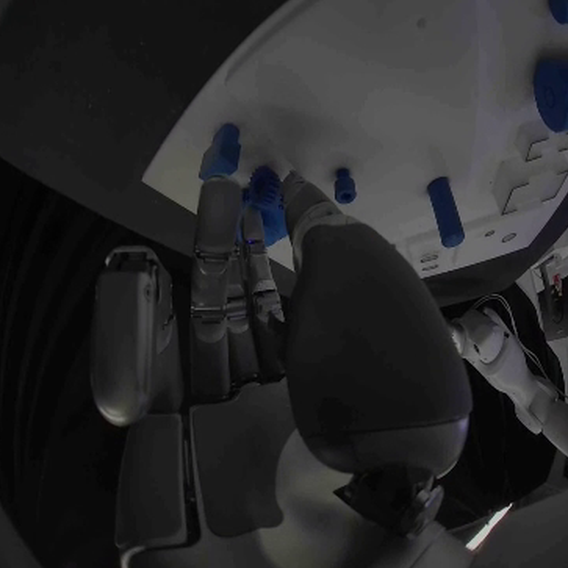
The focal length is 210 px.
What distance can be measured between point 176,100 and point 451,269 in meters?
0.402

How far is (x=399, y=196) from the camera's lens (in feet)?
0.432

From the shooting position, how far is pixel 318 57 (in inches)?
2.42

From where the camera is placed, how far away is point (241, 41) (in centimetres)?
7.0

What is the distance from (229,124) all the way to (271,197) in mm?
48

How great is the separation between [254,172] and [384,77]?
9.6 cm

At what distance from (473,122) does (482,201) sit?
115mm

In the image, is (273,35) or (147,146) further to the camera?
(147,146)

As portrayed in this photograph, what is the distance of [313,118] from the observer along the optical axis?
0.284ft

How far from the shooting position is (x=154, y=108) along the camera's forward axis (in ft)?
0.315

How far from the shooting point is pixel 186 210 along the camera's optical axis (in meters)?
0.187

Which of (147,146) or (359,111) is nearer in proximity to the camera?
(359,111)

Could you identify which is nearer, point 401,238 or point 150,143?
point 150,143

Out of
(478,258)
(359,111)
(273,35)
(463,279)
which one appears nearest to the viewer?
(273,35)

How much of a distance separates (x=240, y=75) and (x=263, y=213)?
0.095 metres

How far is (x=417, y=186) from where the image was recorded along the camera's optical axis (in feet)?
0.396

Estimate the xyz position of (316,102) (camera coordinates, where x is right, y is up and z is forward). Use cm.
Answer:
(1.4, 6.6, 7.9)

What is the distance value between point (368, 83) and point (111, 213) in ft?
0.858

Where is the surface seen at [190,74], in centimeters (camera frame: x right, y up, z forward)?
(-5.2, 8.7, 8.2)

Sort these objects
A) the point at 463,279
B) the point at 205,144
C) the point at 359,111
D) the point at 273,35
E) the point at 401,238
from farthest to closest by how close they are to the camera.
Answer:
1. the point at 463,279
2. the point at 401,238
3. the point at 205,144
4. the point at 359,111
5. the point at 273,35

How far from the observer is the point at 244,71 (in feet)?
0.220

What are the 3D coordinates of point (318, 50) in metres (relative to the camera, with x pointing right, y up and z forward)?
(0.012, 0.072, 0.059)

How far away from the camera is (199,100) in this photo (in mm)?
91
